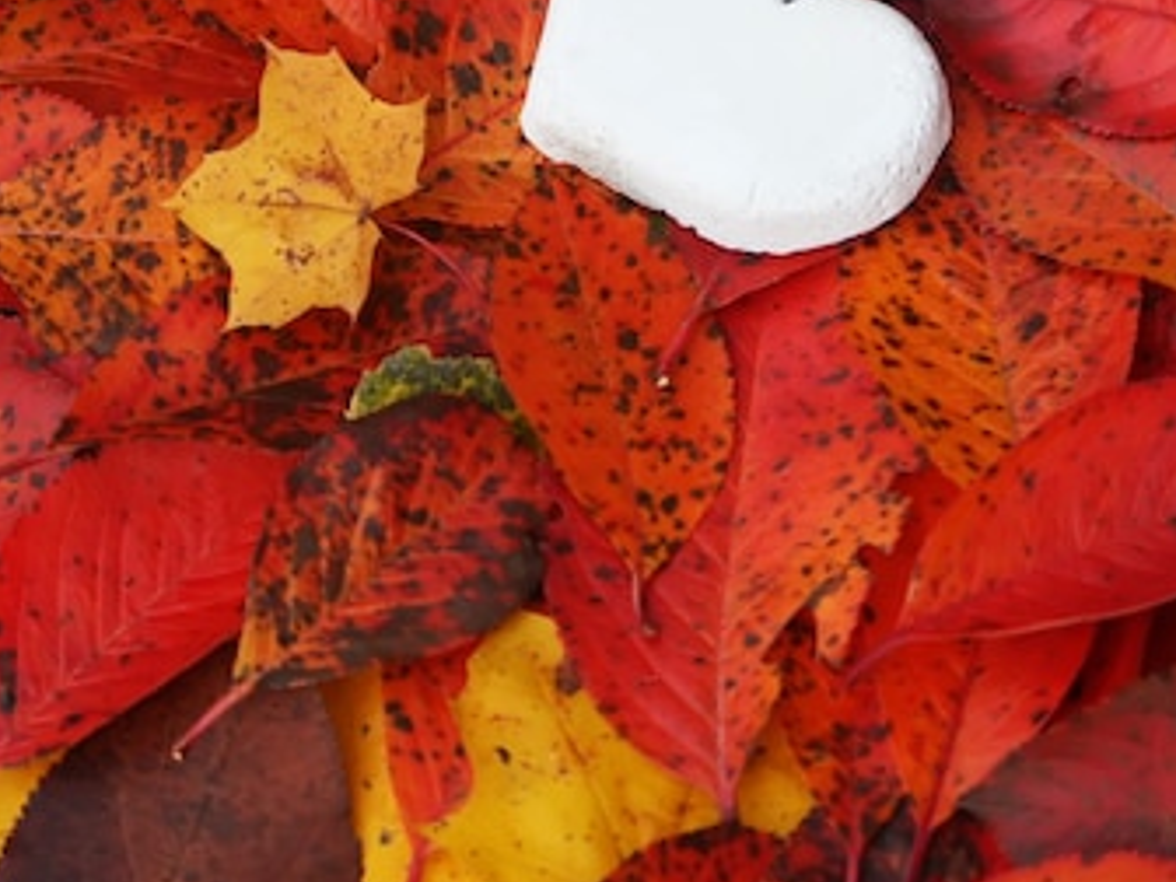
the speckled orange leaf at (743,540) grip opening ... 42 mm
sensor-to-painted white heart distance ... 496 mm
